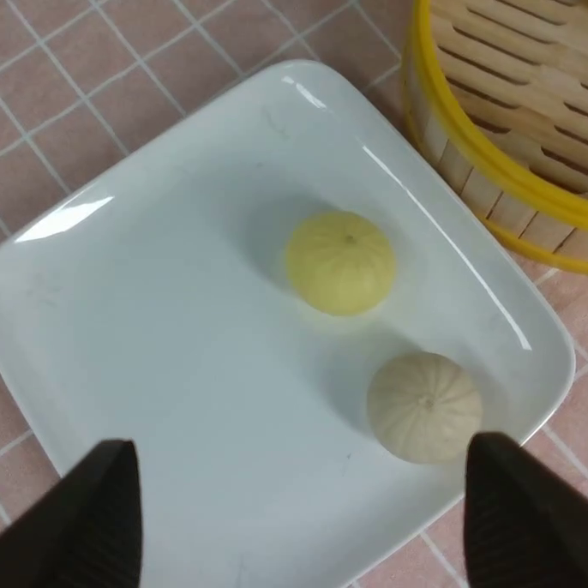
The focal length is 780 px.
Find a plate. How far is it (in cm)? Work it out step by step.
Position in the image: (162, 349)
Opposite edges: (132, 155), (411, 536)
Size in pixels = sqrt((411 - 132)^2 + (536 - 155)^2) = 472 px
Actual size: about 24.9 cm
Depth = focal length * actual size / size in pixels = 780 * 24.9 / 472 = 41.1 cm
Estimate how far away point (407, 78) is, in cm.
42.7
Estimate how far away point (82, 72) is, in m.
0.475
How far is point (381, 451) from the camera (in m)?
0.387
